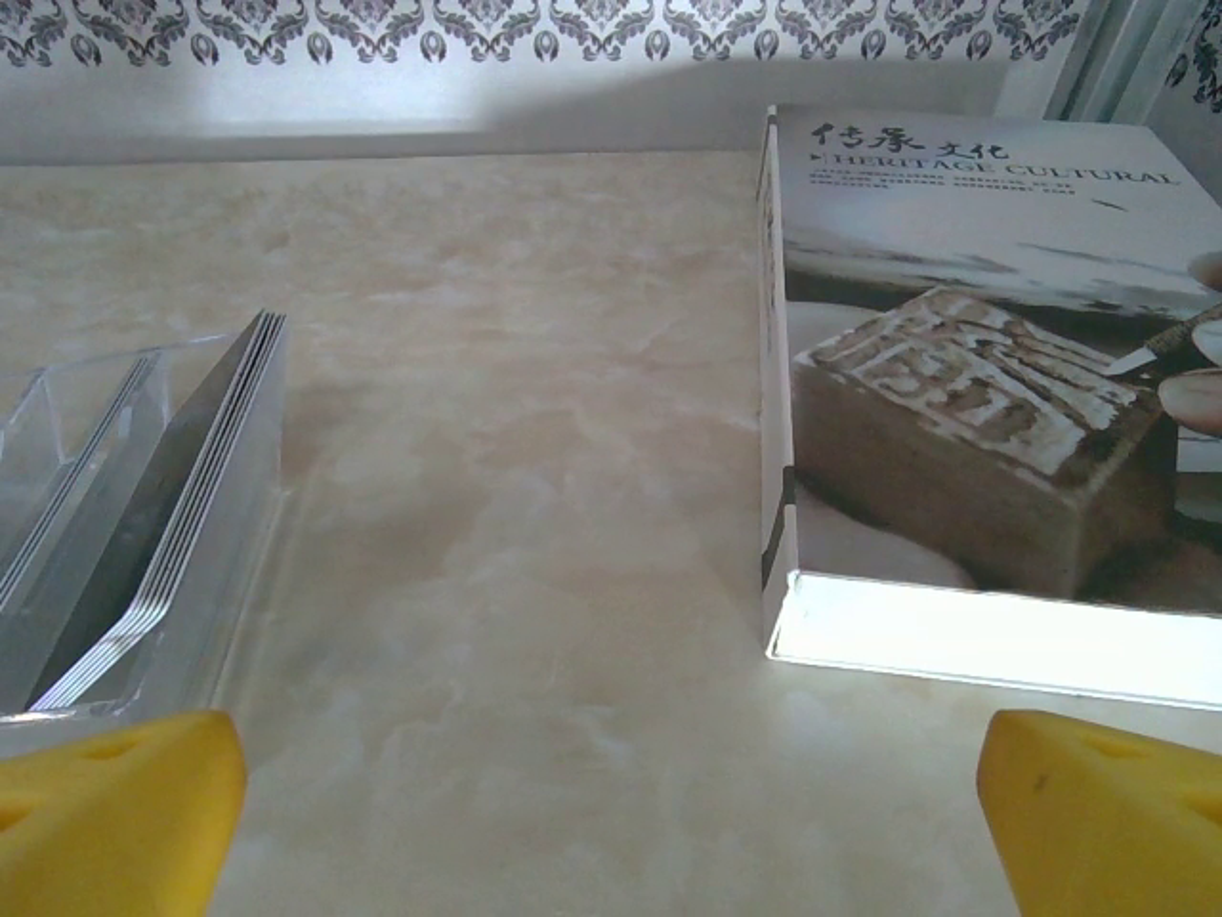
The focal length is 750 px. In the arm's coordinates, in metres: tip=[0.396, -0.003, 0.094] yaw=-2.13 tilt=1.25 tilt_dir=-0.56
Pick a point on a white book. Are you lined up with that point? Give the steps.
White book: pixel (993, 423)
Where the gripper would land if lowered vertically: below the picture
Offset right in the picture ≈ 0.104 m
Offset up in the picture ≈ 0.110 m
Picture right, in the arm's axes = (cos(yaw), sin(yaw)) = (cos(-2.13), sin(-2.13)) = (-0.531, -0.848)
Picture up, in the arm's axes = (-sin(yaw), cos(yaw)) = (0.848, -0.531)
Move = offset right * picture right + offset up * picture up = 0.104 * (-0.531, -0.848) + 0.110 * (0.848, -0.531) = (0.038, -0.147) m
Goal = tip + move = (0.396, -0.003) + (0.038, -0.147) = (0.434, -0.150) m
Distance to move = sqrt(0.038^2 + (-0.147)^2) = 0.152 m
Lined up (within 0.02 m)? 0.152 >= 0.02, so no
